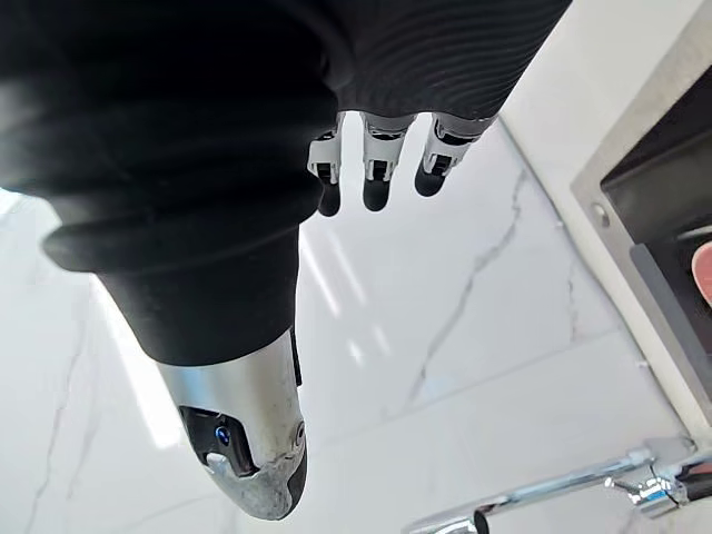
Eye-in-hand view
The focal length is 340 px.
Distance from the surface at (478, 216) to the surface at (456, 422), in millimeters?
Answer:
318 millimeters.
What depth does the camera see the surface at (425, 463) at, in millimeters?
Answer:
533 millimeters.
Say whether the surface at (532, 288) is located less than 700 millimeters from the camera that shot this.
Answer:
Yes.
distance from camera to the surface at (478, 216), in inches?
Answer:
20.4 inches.
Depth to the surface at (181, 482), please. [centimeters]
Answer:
51.7 centimeters.
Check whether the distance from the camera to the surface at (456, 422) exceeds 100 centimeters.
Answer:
No.
